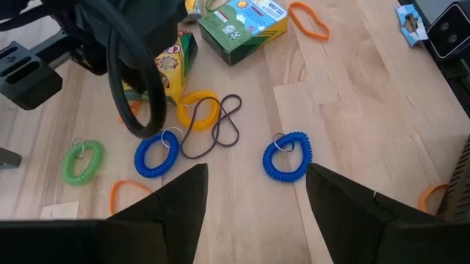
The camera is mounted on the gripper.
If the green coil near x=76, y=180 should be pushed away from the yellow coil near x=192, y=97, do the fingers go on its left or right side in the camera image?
right
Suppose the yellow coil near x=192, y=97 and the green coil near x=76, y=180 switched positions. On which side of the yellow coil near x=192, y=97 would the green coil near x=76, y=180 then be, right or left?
right
